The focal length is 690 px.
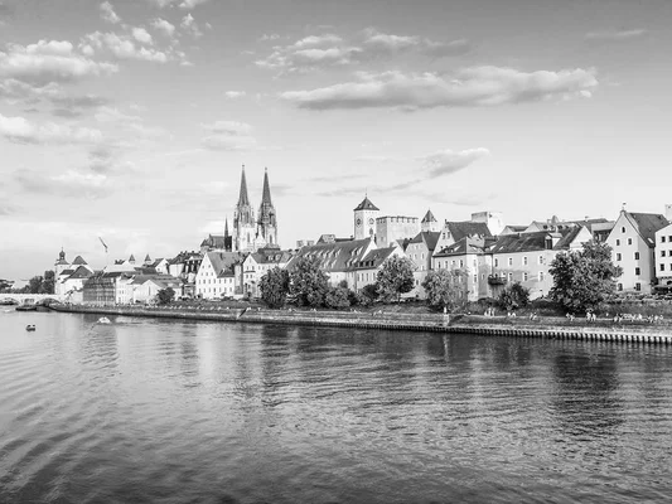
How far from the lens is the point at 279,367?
53.0 meters

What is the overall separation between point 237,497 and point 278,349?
43985 millimetres

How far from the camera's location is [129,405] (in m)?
38.6

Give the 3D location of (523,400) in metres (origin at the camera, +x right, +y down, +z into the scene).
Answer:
(10.21, 8.06, 37.09)

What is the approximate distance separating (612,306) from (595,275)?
3854mm

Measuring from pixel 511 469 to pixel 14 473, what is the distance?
18601 mm

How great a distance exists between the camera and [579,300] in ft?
229

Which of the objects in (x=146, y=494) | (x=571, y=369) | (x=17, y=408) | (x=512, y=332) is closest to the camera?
(x=146, y=494)

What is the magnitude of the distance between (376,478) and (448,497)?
9.88 ft

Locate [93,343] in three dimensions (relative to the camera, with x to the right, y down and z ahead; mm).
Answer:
(-28119, 10630, 80076)

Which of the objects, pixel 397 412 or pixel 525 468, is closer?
pixel 525 468

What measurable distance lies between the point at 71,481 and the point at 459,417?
57.8ft

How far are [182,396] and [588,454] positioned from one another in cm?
2392

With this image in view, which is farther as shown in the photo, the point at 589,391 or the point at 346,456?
the point at 589,391

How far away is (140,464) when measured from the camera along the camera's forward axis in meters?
26.8

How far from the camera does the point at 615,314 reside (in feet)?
227

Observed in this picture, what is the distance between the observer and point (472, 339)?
7191 centimetres

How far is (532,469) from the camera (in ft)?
82.3

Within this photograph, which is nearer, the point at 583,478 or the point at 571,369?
the point at 583,478

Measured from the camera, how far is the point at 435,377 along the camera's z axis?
151 ft

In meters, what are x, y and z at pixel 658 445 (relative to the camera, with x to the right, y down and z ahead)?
(13.10, 7.86, 27.61)

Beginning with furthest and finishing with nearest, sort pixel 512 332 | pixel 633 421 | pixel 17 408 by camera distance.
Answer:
pixel 512 332, pixel 17 408, pixel 633 421

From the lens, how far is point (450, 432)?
99.5 ft
